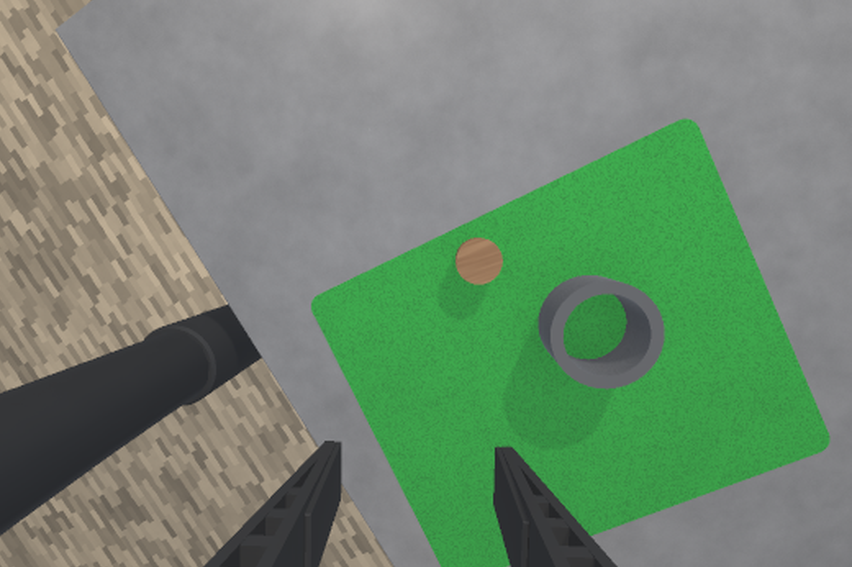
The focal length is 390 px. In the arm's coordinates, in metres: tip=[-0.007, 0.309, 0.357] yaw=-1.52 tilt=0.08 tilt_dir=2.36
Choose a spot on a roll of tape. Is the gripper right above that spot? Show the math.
Roll of tape: at (625, 354)
Spot straight below the gripper: (438, 300)
Gap right in the image ≈ 0.181 m
Gap up in the image ≈ -0.042 m
Image right, in the arm's axes = (cos(yaw), sin(yaw)) = (cos(-1.52), sin(-1.52)) = (0.051, -0.999)
Image up, in the arm's axes = (-sin(yaw), cos(yaw)) = (0.999, 0.051)
Move = gap right · image right + gap up · image up = 0.181 · (0.051, -0.999) + (-0.042) · (0.999, 0.051) = (-0.033, -0.183) m
New position = tip + move = (-0.007, 0.309) + (-0.033, -0.183) = (-0.040, 0.126) m
Length of the move = √((-0.033)² + (-0.183)²) = 0.186 m
Lined up (within 0.02 m)? 0.186 ≥ 0.02, so no
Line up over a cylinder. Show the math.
Cylinder: at (479, 261)
Spot straight below the gripper: (438, 300)
Gap right in the image ≈ 0.038 m
Gap up in the image ≈ 0.044 m
Image right, in the arm's axes = (cos(yaw), sin(yaw)) = (cos(-1.52), sin(-1.52)) = (0.051, -0.999)
Image up, in the arm's axes = (-sin(yaw), cos(yaw)) = (0.999, 0.051)
Move = gap right · image right + gap up · image up = 0.038 · (0.051, -0.999) + 0.044 · (0.999, 0.051) = (0.046, -0.036) m
New position = tip + move = (-0.007, 0.309) + (0.046, -0.036) = (0.039, 0.273) m
Length of the move = √(0.046² + (-0.036)²) = 0.058 m
Lined up before moving (within 0.02 m)? 0.058 ≥ 0.02, so no
